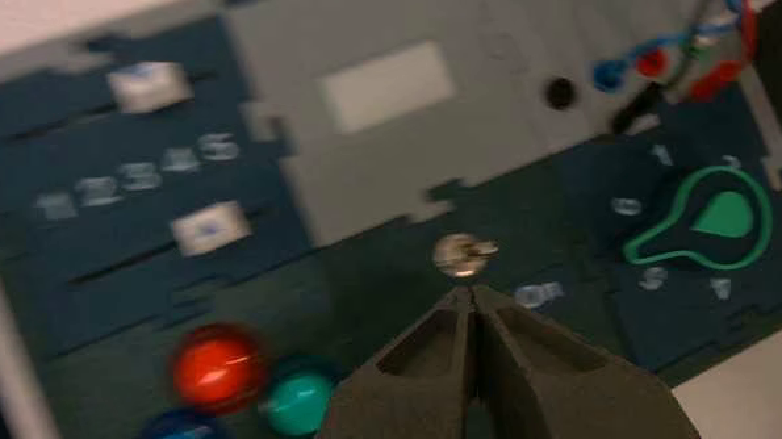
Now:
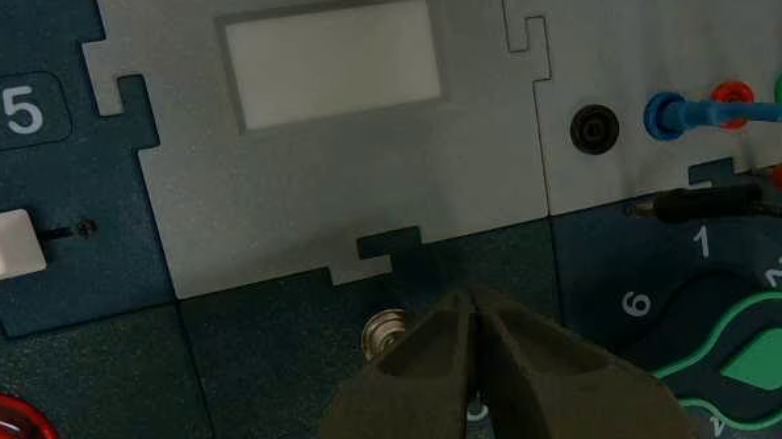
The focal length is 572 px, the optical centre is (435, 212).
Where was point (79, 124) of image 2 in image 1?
[255, 149]
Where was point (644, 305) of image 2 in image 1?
[635, 207]
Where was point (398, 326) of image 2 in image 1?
[463, 241]
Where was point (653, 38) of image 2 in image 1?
[583, 32]
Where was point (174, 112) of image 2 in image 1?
[303, 133]
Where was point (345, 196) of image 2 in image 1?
[411, 165]
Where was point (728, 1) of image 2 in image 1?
out of view
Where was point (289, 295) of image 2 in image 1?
[389, 233]
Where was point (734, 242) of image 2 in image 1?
[685, 151]
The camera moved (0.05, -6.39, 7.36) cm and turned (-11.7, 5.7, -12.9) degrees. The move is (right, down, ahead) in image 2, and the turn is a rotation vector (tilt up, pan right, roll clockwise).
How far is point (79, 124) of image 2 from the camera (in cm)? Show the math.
Match in image 1: (255, 149)
Lens distortion: small
Without the rotation = (255, 149) rotated by (11.7, -5.7, 12.9) degrees = (213, -28)
Disparity in y = -28 − 124 = -152 px
Pixels from centre = -28 − 212 = -240 px
Depth = (focal length × move down − pixels from centre × move ahead) / disparity = (572 × (-6.39) − (-240) × 7.36) / (-152) = (-3655.08 − (-1766.4)) / (-152) = -1888.68 / (-152) = 12.4 cm
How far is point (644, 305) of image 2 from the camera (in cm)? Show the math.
Match in image 1: (635, 207)
Lens distortion: small
Without the rotation = (635, 207) rotated by (11.7, -5.7, 12.9) degrees = (585, 130)
Disparity in y = 130 − 305 = -175 px
Pixels from centre = 130 − 212 = -82 px
Depth = (focal length × move down − pixels from centre × move ahead) / disparity = (572 × (-6.39) − (-82) × 7.36) / (-175) = (-3655.08 − (-603.52)) / (-175) = -3051.56 / (-175) = 17.4 cm
